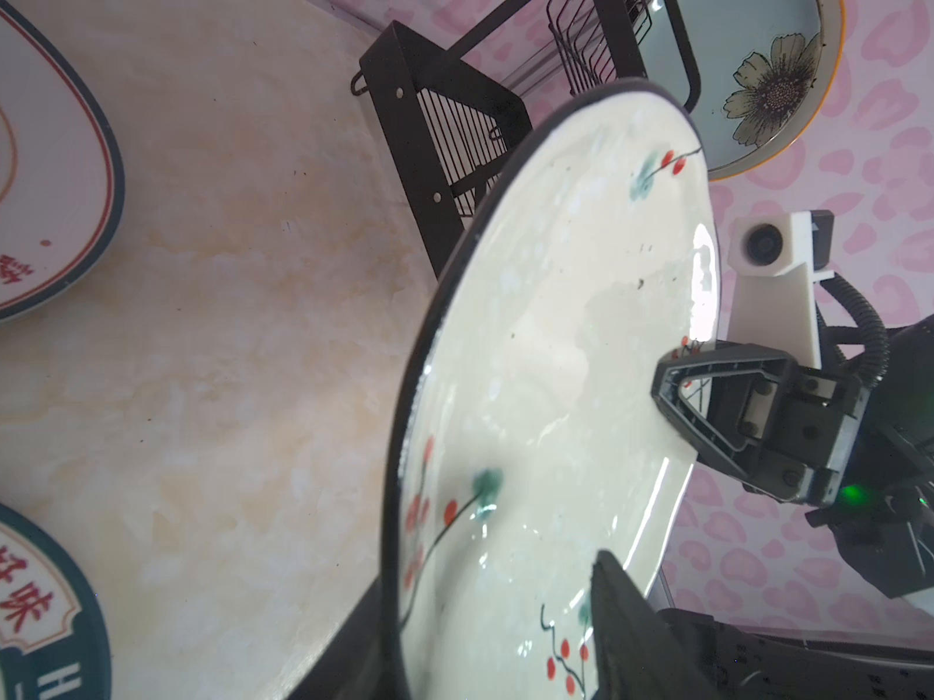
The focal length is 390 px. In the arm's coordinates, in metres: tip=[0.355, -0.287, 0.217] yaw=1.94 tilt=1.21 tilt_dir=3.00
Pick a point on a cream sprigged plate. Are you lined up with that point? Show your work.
Cream sprigged plate: at (540, 462)
Going straight down, the gripper lands at: (179, 577)
Gap right in the picture ≈ 0.021 m
Gap up in the picture ≈ 0.028 m
Picture right, in the arm's axes = (cos(yaw), sin(yaw)) = (cos(1.94), sin(1.94)) = (-0.361, 0.933)
Picture up, in the arm's axes = (-sin(yaw), cos(yaw)) = (-0.933, -0.361)
Move = gap right · picture right + gap up · picture up = 0.021 · (-0.361, 0.933) + 0.028 · (-0.933, -0.361) = (-0.034, 0.009) m
Goal = tip + move = (0.355, -0.287) + (-0.034, 0.009) = (0.321, -0.278) m
Length of the move = √((-0.034)² + 0.009²) = 0.035 m
Lined up (within 0.02 m)? 0.035 ≥ 0.02, so no
